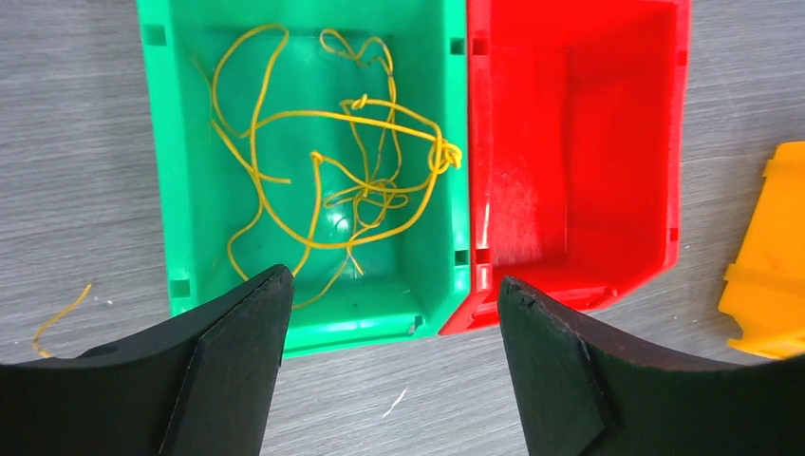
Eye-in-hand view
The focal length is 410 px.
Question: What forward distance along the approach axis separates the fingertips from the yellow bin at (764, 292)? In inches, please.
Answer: 3.0 inches

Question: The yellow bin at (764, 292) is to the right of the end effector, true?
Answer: Yes

